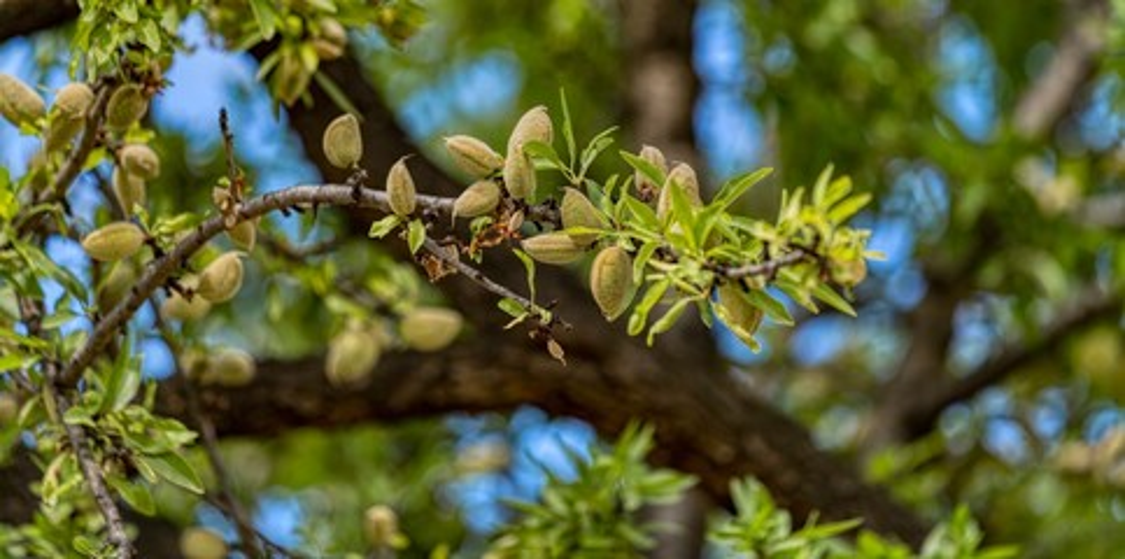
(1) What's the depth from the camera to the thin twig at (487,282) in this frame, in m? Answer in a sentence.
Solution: The thin twig at (487,282) is at a depth of 1.30 m.
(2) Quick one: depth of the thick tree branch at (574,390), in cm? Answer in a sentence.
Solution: The distance from the camera to the thick tree branch at (574,390) is 216 cm.
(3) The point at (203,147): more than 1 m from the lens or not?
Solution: Yes
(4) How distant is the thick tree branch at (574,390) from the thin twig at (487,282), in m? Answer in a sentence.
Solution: The actual distance between the thin twig at (487,282) and the thick tree branch at (574,390) is close to 0.86 m.
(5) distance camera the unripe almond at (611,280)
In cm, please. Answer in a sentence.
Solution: The distance from the camera to the unripe almond at (611,280) is 130 cm.
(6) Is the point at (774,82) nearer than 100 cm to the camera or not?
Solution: No
